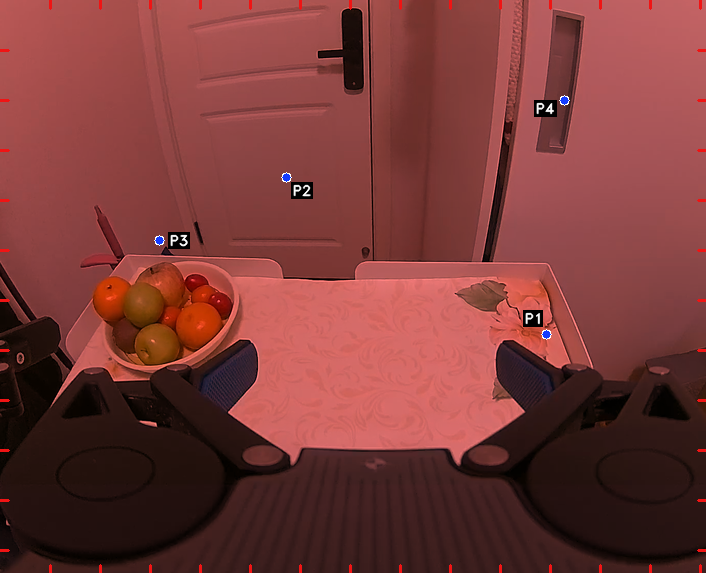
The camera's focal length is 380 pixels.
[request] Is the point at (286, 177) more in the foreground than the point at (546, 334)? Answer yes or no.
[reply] no
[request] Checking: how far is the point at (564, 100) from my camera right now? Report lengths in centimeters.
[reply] ~40.4 cm
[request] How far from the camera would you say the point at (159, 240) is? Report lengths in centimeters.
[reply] ~136.8 cm
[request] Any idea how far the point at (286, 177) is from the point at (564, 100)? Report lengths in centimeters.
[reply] ~111.7 cm
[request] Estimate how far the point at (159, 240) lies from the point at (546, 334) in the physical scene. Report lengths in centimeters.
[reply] ~138.9 cm
